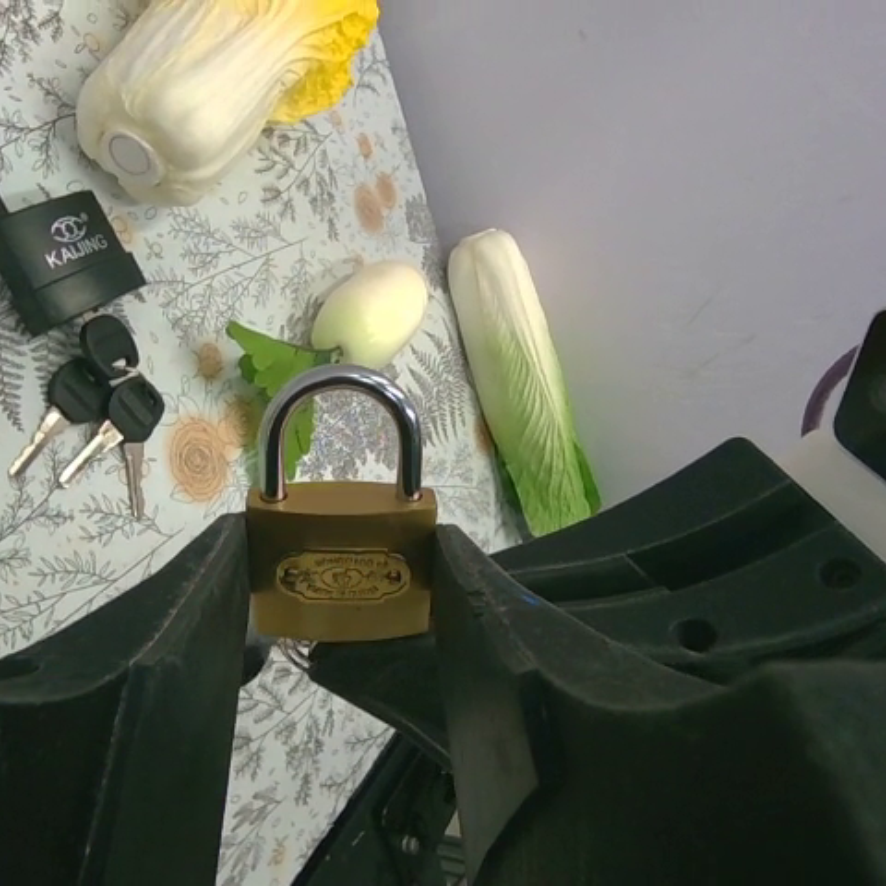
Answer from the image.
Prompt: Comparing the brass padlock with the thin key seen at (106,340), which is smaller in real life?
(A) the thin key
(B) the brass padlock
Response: (A)

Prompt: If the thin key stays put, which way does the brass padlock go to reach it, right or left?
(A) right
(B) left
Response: (B)

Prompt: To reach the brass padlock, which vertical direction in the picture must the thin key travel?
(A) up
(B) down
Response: (B)

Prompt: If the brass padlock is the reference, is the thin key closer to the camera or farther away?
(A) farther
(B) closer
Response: (A)

